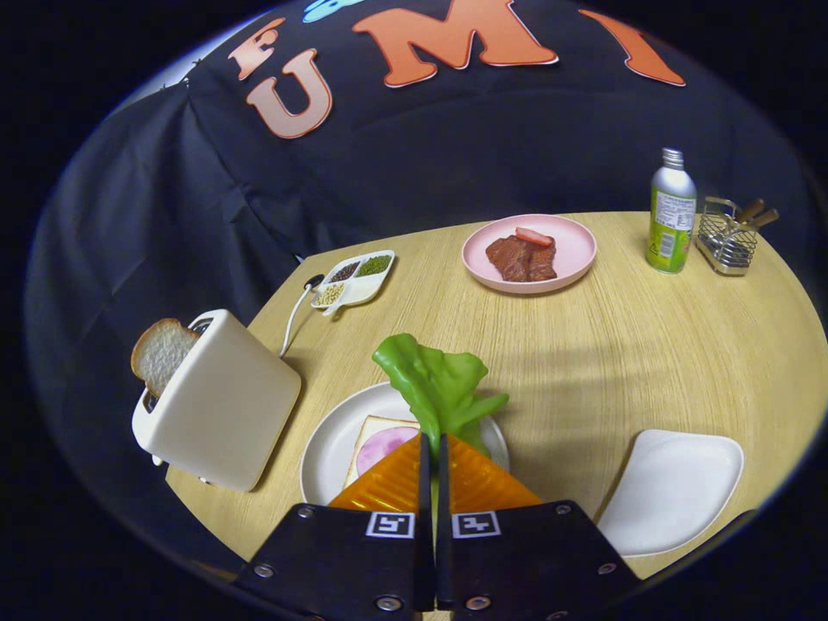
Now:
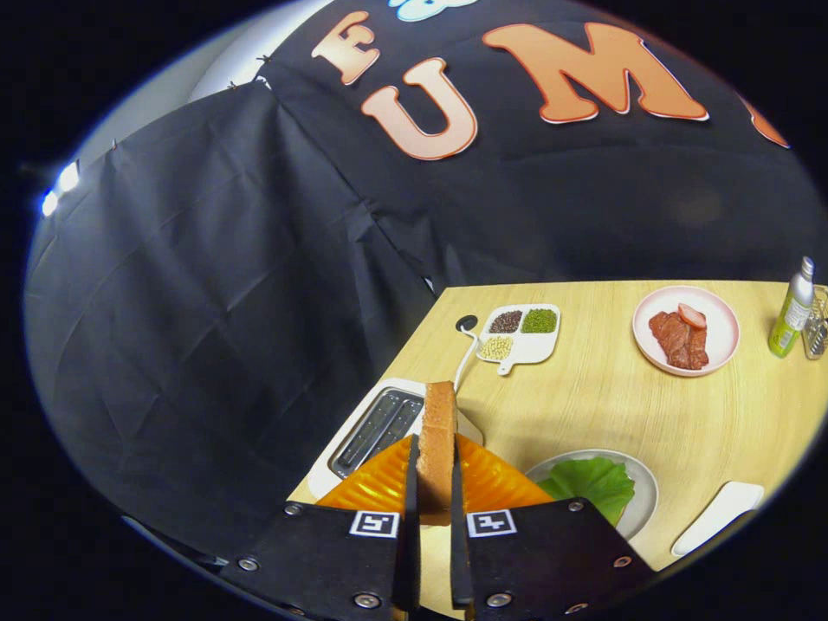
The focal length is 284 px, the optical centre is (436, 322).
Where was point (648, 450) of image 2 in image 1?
[487, 378]
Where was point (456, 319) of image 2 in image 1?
[306, 279]
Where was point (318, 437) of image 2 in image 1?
hidden
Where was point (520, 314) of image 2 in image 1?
[358, 264]
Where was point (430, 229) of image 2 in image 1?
[296, 206]
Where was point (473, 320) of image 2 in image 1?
[321, 278]
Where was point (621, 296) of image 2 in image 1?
[462, 235]
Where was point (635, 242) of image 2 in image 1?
[482, 188]
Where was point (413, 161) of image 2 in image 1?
[280, 141]
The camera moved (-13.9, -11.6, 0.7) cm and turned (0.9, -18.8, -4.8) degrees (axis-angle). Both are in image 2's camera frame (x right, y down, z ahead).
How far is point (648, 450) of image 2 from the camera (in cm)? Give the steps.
Same point in image 1: (487, 378)
Lens distortion: too large to triangulate
Estimated depth ≈ 25.9 cm
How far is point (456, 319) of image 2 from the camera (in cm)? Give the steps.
Same point in image 1: (306, 279)
Lens distortion: too large to triangulate
Estimated depth ≈ 72.5 cm
